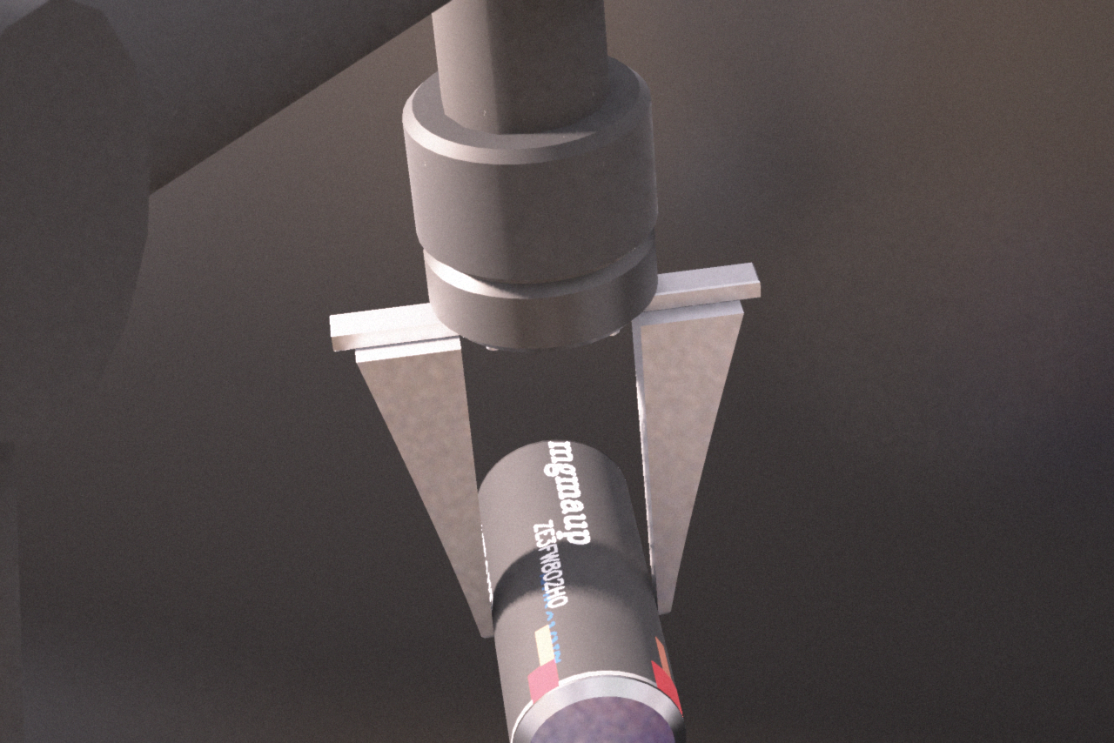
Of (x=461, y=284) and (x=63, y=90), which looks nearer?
(x=63, y=90)

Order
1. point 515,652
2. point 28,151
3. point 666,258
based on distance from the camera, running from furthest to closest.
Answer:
1. point 666,258
2. point 515,652
3. point 28,151

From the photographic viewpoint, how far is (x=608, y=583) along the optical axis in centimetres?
76.5

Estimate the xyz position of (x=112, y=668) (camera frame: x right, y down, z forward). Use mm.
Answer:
(-202, 135, 1112)

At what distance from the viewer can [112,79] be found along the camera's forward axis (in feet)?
1.14

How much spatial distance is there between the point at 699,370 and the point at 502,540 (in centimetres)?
10.6

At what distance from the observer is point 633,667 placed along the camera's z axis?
0.73 metres

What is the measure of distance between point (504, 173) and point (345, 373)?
0.36 meters

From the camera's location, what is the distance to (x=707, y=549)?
3.333 ft

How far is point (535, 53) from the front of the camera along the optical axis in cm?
65.7

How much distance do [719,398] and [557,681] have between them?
0.10 metres

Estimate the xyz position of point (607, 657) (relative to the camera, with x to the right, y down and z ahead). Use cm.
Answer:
(1.5, 8.5, 73.3)

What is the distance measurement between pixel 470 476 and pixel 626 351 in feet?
0.81

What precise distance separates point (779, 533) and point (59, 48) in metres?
0.70

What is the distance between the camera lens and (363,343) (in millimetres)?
720

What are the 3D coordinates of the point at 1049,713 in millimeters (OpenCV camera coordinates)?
(204, 142, 1014)

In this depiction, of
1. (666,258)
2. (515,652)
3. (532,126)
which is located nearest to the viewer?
(532,126)

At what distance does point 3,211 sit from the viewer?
32.4cm

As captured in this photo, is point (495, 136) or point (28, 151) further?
point (495, 136)

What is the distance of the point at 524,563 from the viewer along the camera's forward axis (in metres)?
0.78

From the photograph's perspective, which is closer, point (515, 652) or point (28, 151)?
point (28, 151)

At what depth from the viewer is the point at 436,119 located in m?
0.68

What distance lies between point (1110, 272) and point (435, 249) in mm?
336
